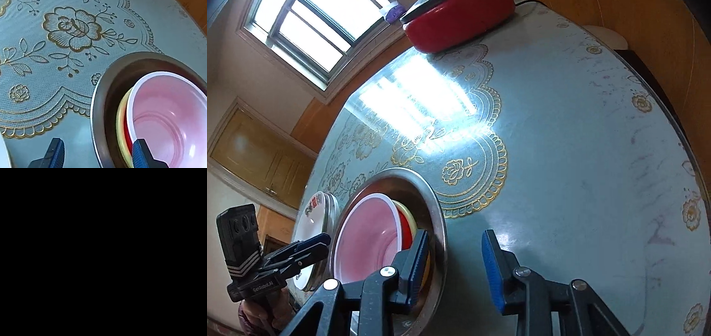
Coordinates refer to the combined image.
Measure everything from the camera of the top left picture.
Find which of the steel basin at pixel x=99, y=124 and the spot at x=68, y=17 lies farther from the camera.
spot at x=68, y=17
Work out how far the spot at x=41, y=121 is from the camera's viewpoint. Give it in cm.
18.6
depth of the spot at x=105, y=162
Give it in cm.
12.0
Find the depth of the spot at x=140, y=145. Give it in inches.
4.0
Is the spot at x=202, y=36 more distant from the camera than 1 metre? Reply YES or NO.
NO.
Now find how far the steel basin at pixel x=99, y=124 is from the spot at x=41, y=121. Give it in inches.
3.1
